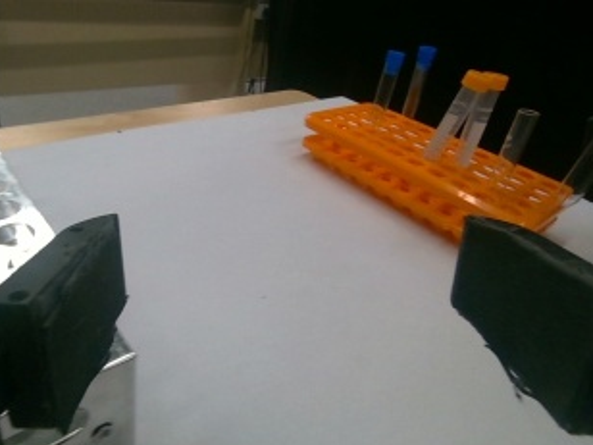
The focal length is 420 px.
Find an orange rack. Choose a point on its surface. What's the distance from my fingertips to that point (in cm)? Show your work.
Where the fingertips would meet: at (283, 238), depth ~ 11.2 cm
Orange rack: at (366, 141), depth ~ 41.7 cm
Ahead = object depth - fingertip depth = 41.7 - 11.2 = 30.5 cm
Right of the fingertips ~ 11.1 cm
Down from the fingertips ~ -9.1 cm
Total distance = sqrt(ahead**2 + right**2 + down**2) = sqrt(30.5**2 + 11.1**2 + (-9.1)**2) = 33.7 cm
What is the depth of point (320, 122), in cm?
44.7
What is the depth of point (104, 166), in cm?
40.2
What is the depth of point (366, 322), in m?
0.28
